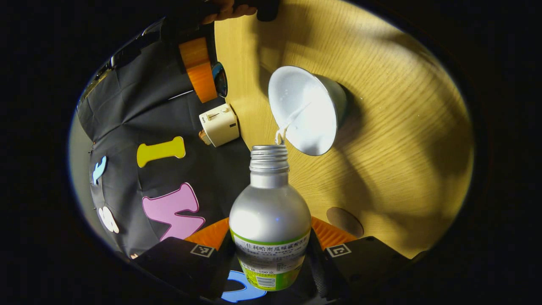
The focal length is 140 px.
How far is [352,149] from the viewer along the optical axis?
4.75 inches

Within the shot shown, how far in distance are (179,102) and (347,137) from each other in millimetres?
1062

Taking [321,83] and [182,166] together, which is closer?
[321,83]

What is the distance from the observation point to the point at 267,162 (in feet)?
0.289

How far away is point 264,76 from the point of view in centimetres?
19.7

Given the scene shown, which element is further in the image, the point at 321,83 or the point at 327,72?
the point at 327,72

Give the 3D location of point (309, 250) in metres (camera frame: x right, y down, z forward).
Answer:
(0.031, 0.085, 0.078)

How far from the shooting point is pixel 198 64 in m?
0.088

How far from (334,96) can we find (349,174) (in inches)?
4.52

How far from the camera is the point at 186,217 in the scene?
1.362ft

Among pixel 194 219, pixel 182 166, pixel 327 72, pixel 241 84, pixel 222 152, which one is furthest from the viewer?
pixel 222 152

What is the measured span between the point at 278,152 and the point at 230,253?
0.096 meters

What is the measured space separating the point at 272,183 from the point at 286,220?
0.029 m

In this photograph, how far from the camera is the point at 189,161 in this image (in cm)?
58.6

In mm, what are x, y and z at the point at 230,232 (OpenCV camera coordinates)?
(-34, 76, 95)

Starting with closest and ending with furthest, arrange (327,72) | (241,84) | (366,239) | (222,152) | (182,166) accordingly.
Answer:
1. (366,239)
2. (327,72)
3. (241,84)
4. (182,166)
5. (222,152)

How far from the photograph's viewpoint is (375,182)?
0.106 meters

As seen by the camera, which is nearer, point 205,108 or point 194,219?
point 194,219

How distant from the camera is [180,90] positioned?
721mm

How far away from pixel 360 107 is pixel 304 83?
0.167 ft

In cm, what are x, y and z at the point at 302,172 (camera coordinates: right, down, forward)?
(6.7, 4.0, 26.7)

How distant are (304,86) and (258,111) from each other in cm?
24.6

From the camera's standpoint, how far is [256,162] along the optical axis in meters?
0.090
